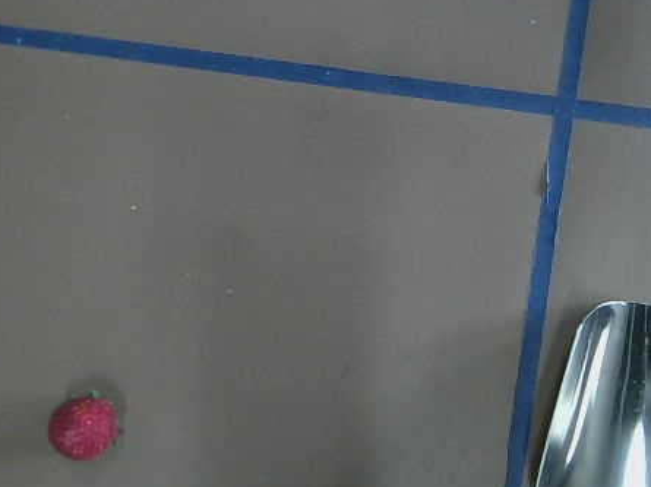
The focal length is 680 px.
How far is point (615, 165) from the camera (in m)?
0.34
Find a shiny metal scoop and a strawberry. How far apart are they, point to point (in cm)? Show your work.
Shiny metal scoop: pixel (641, 478), depth ≈ 32.6 cm
Strawberry: pixel (82, 426), depth ≈ 33.0 cm
Gap in the image plane ≈ 27.4 cm
Depth gap = 33.0 - 32.6 = 0.4 cm
Straight-line distance = √(gap in the image plane² + depth gap²) = √(27.4² + 0.4²) = 27.4 cm
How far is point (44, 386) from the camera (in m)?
0.35
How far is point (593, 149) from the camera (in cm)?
34.5
